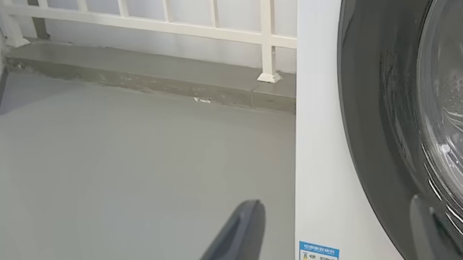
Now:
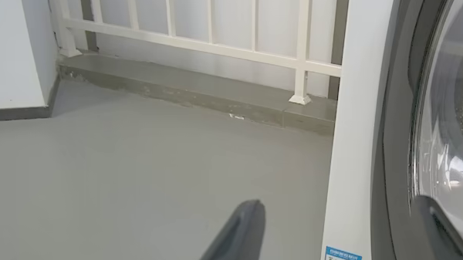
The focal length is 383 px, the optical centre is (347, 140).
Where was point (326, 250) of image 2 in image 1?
[300, 245]
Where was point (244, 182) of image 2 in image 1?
[212, 172]
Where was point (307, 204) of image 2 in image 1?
[281, 192]
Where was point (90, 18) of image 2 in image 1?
[35, 3]
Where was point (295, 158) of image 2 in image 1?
[267, 142]
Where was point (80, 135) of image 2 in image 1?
[30, 132]
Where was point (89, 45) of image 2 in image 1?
[37, 32]
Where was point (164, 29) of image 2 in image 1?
[116, 10]
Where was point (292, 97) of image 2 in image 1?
[261, 75]
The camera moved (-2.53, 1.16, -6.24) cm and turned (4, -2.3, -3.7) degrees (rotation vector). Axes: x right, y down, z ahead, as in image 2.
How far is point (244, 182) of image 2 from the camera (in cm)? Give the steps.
Same point in image 1: (212, 172)
Lens distortion: small
With the camera's turn undone = (212, 172) rotated by (-4, 2.3, 3.7) degrees = (225, 190)
Disparity in x = 225 - 244 = -19 px
Pixels from centre = 225 - 347 = -122 px
Depth = (focal length × move right - pixels from centre × move ahead) / disparity = (383 × (-2.53) - (-122) × (-6.24)) / (-19) = (-968.99 - 761.28) / (-19) = -1730.27 / (-19) = 91.1 cm
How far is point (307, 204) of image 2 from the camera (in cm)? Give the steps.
Same point in image 1: (281, 192)
Lens distortion: small
With the camera's turn undone = (281, 192) rotated by (-4, 2.3, 3.7) degrees = (292, 215)
Disparity in x = 292 - 307 = -15 px
Pixels from centre = 292 - 347 = -55 px
Depth = (focal length × move right - pixels from centre × move ahead) / disparity = (383 × (-2.53) - (-55) × (-6.24)) / (-15) = (-968.99 - 343.2) / (-15) = -1312.19 / (-15) = 87.5 cm
